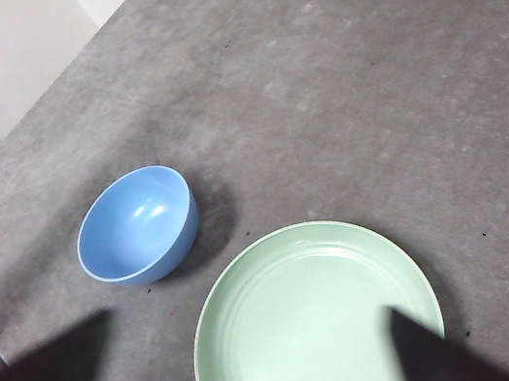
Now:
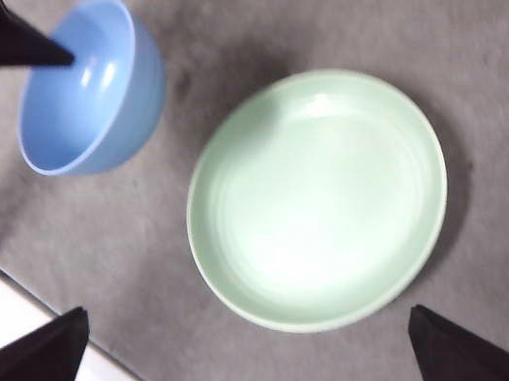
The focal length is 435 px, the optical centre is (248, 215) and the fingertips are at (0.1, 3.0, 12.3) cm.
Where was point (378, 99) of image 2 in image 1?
[384, 253]
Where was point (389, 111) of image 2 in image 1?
[393, 266]
